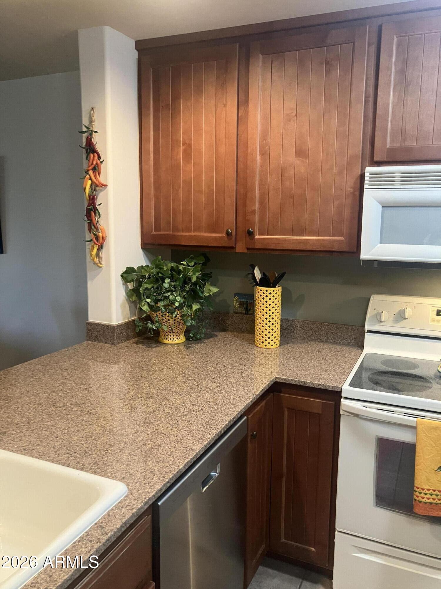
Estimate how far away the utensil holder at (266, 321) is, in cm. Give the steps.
Edge pixels: (268, 288), (268, 348)
True size ≈ 29.6 cm
Apparent size = 348 − 288 = 60 px
Focal length ≈ 480 px
Distance from the camera = focal length × true size ÷ apparent size = 480 × 29.6 ÷ 60 = 236.8 cm
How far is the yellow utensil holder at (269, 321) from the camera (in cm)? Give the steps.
Edge pixels: (268, 288), (268, 348)
True size ≈ 29.6 cm
Apparent size = 348 − 288 = 60 px
Distance from the camera = focal length × true size ÷ apparent size = 480 × 29.6 ÷ 60 = 236.8 cm
